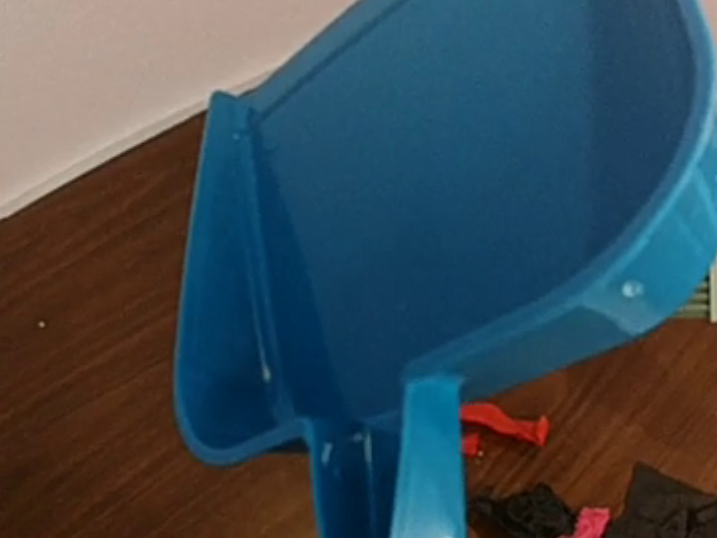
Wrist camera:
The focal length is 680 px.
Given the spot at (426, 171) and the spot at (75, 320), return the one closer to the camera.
That's the spot at (426, 171).

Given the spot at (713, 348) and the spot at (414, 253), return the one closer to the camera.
That's the spot at (414, 253).

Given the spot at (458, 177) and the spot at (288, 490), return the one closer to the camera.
That's the spot at (458, 177).

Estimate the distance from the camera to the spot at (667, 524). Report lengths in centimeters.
39.0 cm or so.

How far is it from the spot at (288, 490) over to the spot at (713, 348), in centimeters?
I get 35.6 cm.

